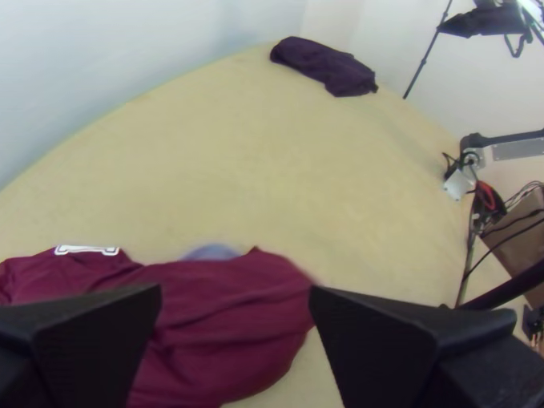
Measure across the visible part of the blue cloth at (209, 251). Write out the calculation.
Physical size ~ 6.6 cm
Endpoints: (188, 252), (237, 251)
Apparent size = sqrt((237 - 188)**2 + (252 - 251)**2) = 49 px
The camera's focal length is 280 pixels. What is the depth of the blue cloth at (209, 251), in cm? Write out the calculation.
Depth = focal length * physical size / apparent size = 280 * 6.6 / 49 = 37.7 cm
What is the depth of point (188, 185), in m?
0.43
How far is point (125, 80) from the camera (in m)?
0.54
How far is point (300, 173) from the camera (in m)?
0.47
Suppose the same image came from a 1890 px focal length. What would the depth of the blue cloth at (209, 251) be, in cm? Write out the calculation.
Depth = focal length * physical size / apparent size = 1890 * 6.6 / 49 = 254.6 cm
